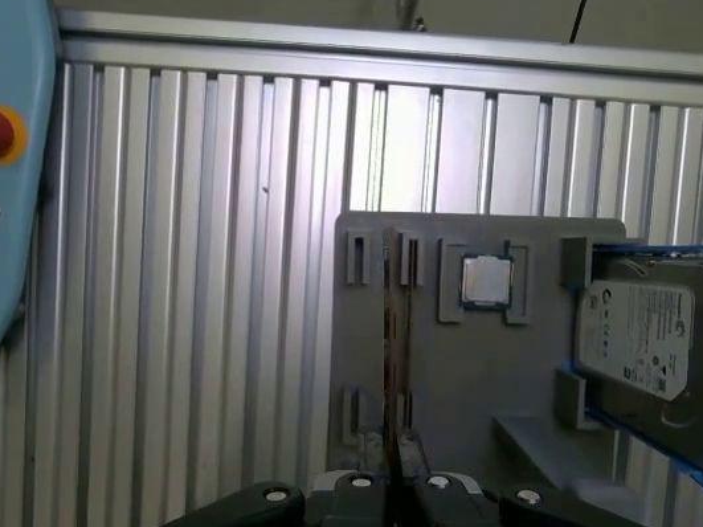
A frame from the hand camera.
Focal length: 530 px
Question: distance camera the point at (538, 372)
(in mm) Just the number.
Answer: 370

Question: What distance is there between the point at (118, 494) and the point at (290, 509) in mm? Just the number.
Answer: 337

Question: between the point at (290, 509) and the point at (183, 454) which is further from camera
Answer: point at (183, 454)

